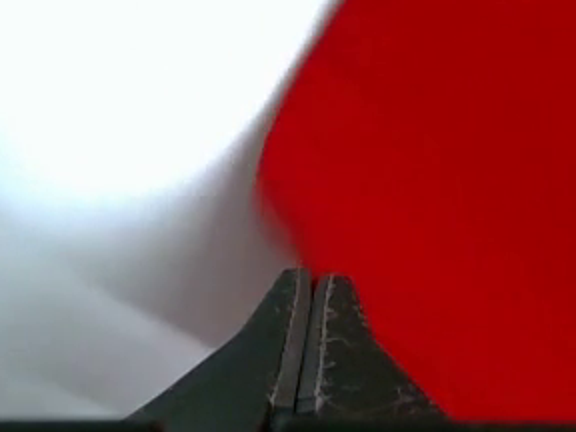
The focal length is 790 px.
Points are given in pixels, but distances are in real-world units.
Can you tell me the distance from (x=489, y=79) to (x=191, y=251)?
4.69 inches

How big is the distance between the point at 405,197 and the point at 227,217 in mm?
61

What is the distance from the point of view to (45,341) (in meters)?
0.214

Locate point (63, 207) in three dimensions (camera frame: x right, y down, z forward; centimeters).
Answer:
(-6.0, -0.2, 21.4)

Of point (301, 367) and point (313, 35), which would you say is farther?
point (313, 35)

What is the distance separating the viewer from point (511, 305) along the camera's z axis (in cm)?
27.7

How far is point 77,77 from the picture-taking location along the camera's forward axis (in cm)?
21.3

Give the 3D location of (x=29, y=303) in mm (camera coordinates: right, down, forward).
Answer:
(-68, 23, 212)

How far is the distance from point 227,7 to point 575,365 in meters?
0.185

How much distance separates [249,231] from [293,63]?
0.052 metres

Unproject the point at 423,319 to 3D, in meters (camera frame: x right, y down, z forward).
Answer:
(0.046, 0.035, 0.264)

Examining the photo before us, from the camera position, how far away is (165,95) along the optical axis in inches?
8.78

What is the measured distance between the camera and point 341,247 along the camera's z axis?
247mm

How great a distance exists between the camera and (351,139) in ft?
0.808

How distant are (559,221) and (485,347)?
5.4cm

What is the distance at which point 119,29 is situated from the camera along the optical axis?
217mm

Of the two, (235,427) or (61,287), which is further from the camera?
(61,287)

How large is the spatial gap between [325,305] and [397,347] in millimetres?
144

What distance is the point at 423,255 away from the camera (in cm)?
25.9

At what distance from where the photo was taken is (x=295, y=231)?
24.1 cm

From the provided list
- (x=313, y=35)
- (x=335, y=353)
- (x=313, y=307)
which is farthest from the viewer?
(x=313, y=35)

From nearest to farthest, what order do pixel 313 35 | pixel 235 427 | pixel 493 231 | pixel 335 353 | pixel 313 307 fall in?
1. pixel 235 427
2. pixel 335 353
3. pixel 313 307
4. pixel 313 35
5. pixel 493 231
